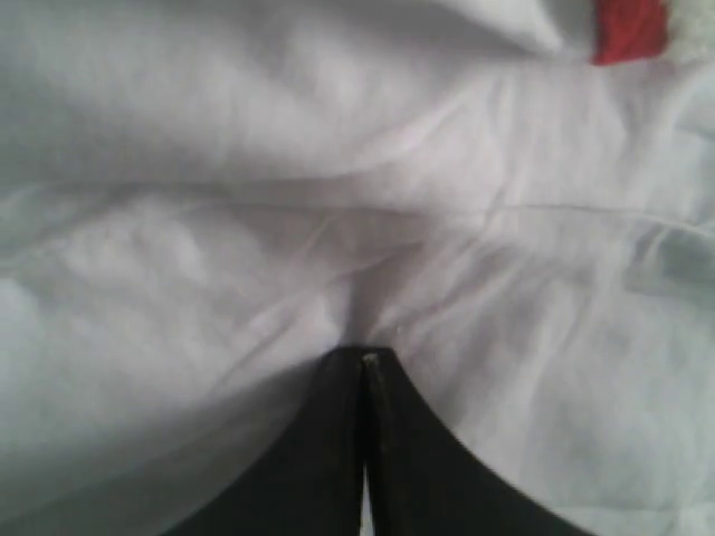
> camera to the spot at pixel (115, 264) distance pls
~9.7 centimeters.
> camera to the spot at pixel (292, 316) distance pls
~11.1 centimeters.
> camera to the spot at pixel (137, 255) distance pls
~9.8 centimeters.
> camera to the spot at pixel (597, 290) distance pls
~14.5 centimeters.
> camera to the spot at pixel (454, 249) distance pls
~12.5 centimeters.
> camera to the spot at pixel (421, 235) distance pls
~12.2 centimeters.
